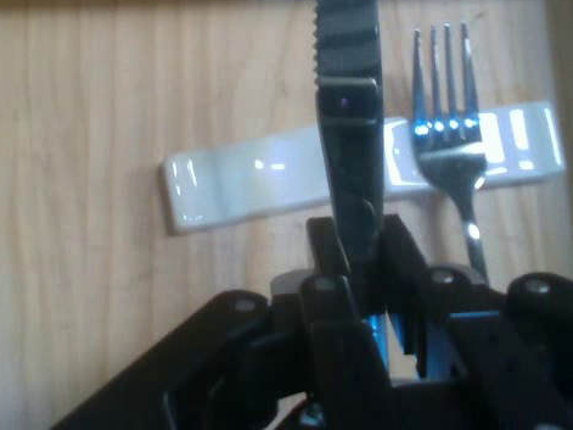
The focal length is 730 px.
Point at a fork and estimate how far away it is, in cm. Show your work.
Position in the image: (449, 150)
Edge pixels: (416, 160), (483, 151)
Span in the image = √((483 − 416)² + (160 − 151)²) = 68 px
Physical span ≈ 2.6 cm
Depth = focal length × physical span ÷ span in the image = 730 × 2.6 ÷ 68 = 27.9 cm
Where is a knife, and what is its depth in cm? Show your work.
Position in the image: (349, 98)
Edge pixels: (316, 55), (380, 53)
Span in the image = √((380 − 316)² + (55 − 53)²) = 64 px
Physical span ≈ 1.4 cm
Depth = focal length × physical span ÷ span in the image = 730 × 1.4 ÷ 64 = 16.0 cm
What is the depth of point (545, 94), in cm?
32.5
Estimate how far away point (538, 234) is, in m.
0.312
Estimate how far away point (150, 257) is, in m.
0.314
